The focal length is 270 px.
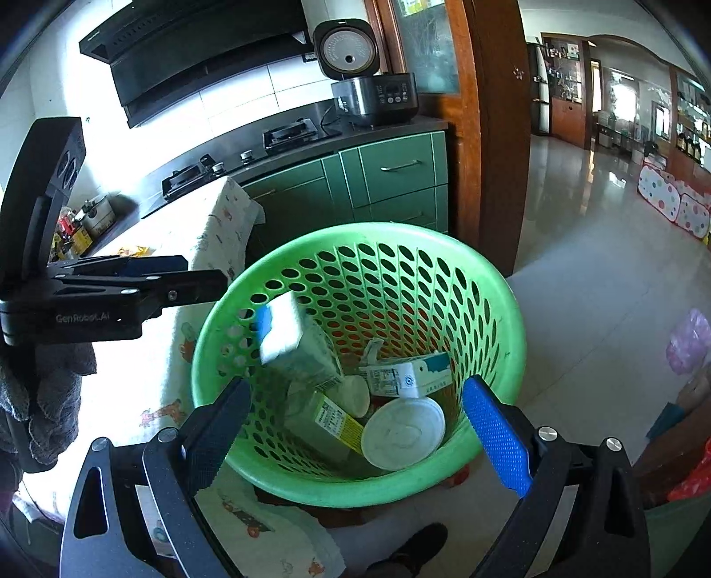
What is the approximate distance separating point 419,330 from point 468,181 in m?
0.78

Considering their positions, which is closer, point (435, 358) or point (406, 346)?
point (435, 358)

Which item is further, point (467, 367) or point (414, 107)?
point (414, 107)

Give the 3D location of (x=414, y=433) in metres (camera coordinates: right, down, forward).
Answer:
(0.061, 0.133, 0.252)

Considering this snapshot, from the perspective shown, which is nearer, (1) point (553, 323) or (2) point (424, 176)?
(2) point (424, 176)

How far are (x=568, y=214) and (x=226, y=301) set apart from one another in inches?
88.29

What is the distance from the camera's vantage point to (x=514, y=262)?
3.826 ft

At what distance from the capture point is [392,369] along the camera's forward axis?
31.2cm

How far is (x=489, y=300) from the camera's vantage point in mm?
209

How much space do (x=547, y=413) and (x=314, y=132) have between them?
130.7 centimetres

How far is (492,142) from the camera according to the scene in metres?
0.72

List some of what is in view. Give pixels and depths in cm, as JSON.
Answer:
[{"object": "white round lid", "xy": [402, 434], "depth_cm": 25.8}, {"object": "yellow-labelled package", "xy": [333, 420], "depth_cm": 26.8}]

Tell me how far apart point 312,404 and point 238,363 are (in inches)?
3.38

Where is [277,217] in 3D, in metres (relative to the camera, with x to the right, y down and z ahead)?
(-0.248, -0.271, 0.825)

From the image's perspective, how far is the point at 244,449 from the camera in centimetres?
15.1

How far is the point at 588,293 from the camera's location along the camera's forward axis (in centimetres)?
101.5

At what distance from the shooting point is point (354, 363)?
39.6 cm

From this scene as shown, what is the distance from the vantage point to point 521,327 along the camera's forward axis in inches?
6.54
